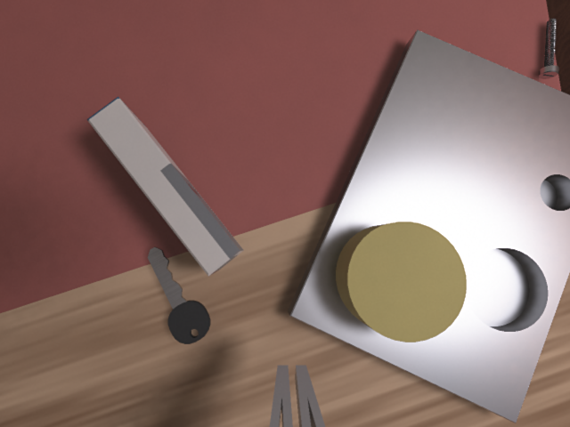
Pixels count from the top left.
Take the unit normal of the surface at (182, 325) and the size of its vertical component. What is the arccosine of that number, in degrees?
Roughly 0°
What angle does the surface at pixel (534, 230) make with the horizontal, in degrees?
Roughly 0°
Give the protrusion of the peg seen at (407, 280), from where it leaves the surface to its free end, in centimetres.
Roughly 2.0 cm
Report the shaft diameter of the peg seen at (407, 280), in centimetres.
Roughly 4.7 cm
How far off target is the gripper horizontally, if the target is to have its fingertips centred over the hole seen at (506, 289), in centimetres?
Roughly 10.3 cm
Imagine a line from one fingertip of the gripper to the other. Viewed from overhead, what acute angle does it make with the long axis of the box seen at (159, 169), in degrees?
Roughly 52°
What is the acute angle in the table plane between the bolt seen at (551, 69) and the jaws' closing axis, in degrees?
Roughly 81°
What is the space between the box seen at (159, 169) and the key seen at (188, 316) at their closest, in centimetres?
Roughly 1.5 cm
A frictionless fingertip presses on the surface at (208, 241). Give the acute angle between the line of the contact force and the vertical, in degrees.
Roughly 0°
